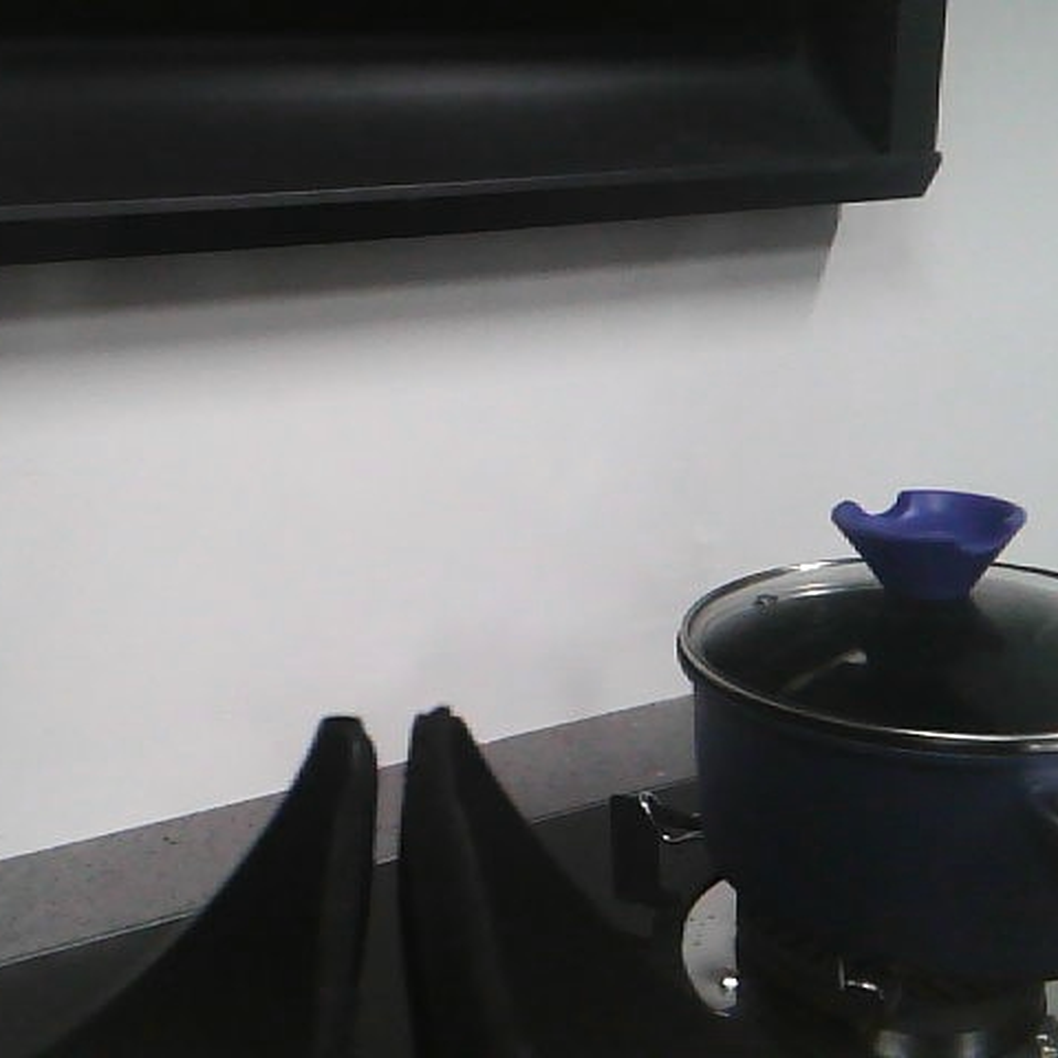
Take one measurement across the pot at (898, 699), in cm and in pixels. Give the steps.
Actual span: about 15.1 cm
Opposite edges: (887, 512), (887, 962)
Apparent span = 962 - 512 = 450 px
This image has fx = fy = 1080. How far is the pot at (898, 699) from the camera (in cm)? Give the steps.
Distance from the camera = focal length * actual span / apparent span = 1080 * 15.1 / 450 = 36.2 cm
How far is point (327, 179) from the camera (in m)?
0.509
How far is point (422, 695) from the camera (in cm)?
64.2
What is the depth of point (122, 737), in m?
0.582
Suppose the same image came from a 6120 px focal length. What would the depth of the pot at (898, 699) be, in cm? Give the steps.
Distance from the camera = focal length * actual span / apparent span = 6120 * 15.1 / 450 = 205.4 cm
